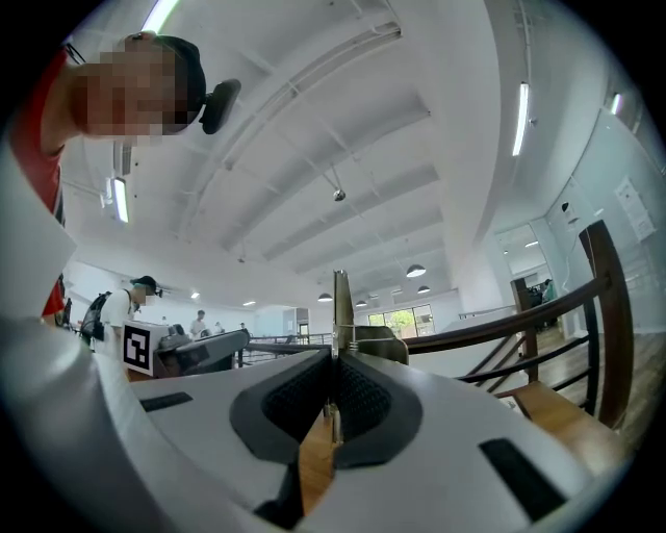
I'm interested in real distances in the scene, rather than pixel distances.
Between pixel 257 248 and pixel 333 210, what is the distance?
2639 millimetres

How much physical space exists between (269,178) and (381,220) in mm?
2870

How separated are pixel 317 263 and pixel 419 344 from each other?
4988mm

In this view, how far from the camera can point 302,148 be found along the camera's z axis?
2074 mm

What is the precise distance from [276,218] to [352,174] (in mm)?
1985

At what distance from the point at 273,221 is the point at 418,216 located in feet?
12.555

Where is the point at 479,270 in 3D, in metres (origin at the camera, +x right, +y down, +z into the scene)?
(3.171, 0.038, 2.671)

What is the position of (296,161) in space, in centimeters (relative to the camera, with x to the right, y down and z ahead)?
(-61.9, -177.6, 227.7)

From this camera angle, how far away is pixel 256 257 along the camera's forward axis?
481.8cm

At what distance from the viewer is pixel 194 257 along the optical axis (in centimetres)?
351.8

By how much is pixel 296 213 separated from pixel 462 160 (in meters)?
3.273

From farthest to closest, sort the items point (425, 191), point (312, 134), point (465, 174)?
1. point (425, 191)
2. point (312, 134)
3. point (465, 174)

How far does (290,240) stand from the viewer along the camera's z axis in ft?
14.708

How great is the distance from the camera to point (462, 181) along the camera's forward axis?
1.726 meters

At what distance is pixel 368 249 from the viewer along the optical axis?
16.154 feet

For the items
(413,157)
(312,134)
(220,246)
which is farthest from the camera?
(220,246)

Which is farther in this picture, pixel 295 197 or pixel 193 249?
pixel 193 249

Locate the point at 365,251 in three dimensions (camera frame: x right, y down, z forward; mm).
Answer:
(1068, -556, 5047)

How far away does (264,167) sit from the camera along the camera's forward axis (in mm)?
2241

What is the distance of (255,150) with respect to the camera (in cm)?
191.7

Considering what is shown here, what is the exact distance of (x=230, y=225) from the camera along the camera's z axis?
334.4cm

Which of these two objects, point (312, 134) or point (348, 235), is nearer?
point (312, 134)
